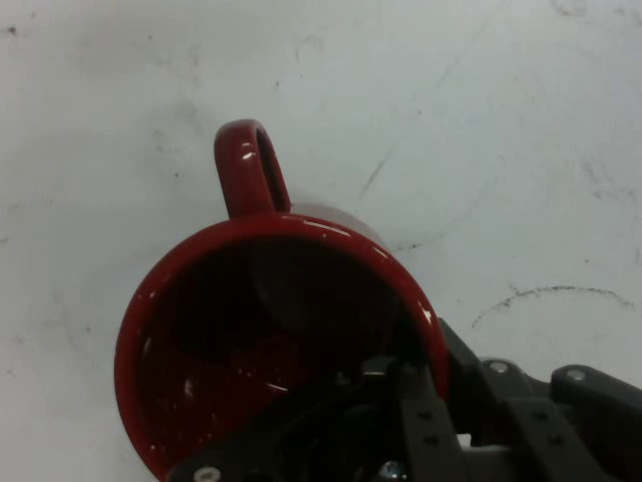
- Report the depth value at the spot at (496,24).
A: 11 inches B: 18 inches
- A
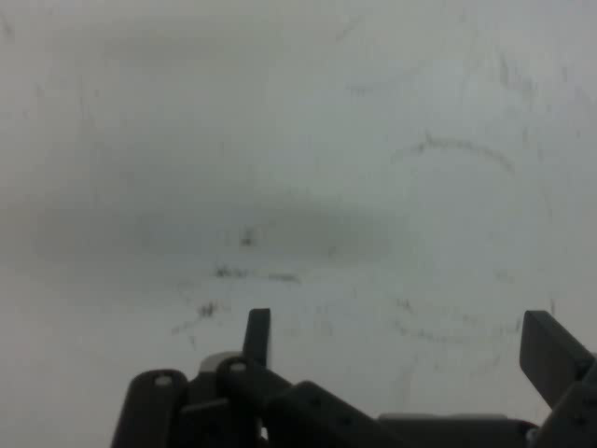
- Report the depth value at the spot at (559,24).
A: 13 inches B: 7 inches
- A
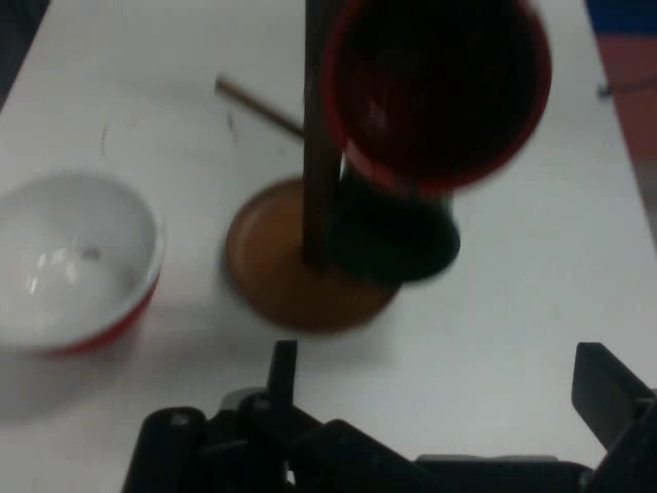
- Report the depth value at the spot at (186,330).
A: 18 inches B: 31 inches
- A
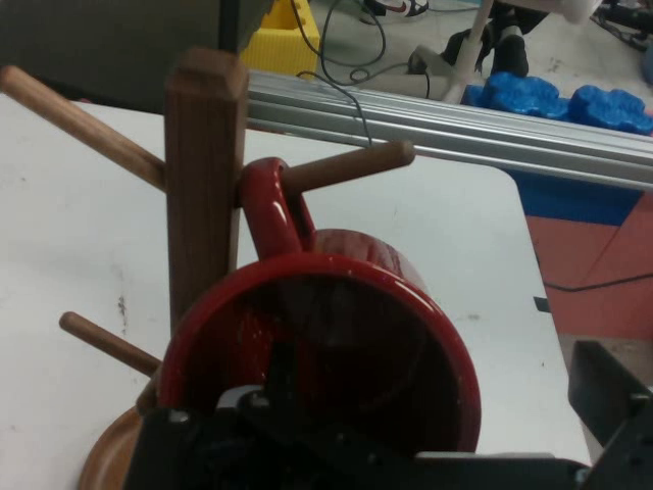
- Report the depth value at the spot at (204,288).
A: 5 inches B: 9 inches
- B
